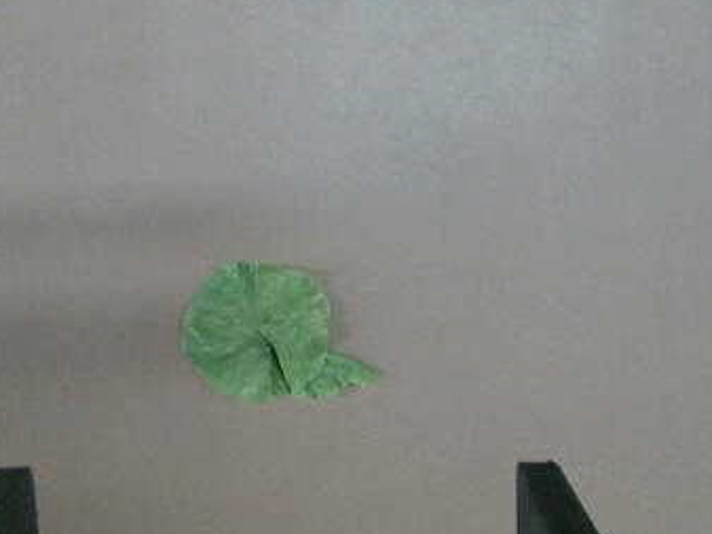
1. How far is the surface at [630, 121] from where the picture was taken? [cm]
60.1 centimetres
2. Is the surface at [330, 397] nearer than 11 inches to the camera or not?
No
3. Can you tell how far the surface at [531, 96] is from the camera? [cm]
59.3 centimetres
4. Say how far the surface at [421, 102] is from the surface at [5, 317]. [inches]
13.5 inches
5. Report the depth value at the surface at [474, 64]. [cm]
58.5 centimetres
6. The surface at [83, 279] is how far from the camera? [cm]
59.8 centimetres
